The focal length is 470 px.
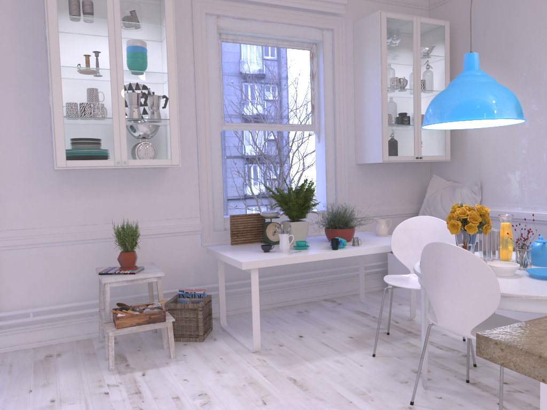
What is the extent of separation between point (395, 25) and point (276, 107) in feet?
4.10

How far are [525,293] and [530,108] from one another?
8.14 feet

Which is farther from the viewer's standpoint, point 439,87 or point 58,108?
point 439,87

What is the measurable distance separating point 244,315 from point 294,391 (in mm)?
1444

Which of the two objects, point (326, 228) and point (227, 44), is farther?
point (227, 44)

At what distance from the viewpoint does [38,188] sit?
335 centimetres

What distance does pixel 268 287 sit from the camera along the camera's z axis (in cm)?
417

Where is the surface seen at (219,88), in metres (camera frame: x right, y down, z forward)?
(-0.46, -0.99, 4.03)

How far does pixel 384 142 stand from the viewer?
4.16 meters

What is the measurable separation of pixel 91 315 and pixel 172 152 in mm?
1370

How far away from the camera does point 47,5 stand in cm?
297

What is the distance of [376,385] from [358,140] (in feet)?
8.15

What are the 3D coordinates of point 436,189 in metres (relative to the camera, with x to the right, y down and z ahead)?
(1.61, -0.15, 4.69)

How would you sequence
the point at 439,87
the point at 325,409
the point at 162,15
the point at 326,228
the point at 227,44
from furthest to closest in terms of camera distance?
the point at 439,87, the point at 227,44, the point at 326,228, the point at 162,15, the point at 325,409

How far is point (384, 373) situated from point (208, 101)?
2.46m

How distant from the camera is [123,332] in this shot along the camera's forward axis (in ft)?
9.52

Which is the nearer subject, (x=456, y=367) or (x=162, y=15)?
(x=456, y=367)

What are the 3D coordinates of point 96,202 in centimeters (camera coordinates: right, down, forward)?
(-131, -2, 352)

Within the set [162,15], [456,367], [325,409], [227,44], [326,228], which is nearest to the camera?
[325,409]

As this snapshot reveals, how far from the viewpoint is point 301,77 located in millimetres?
4394

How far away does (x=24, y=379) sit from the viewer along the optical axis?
109 inches

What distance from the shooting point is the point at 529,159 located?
393 cm

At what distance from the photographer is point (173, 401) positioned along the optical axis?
8.06 ft
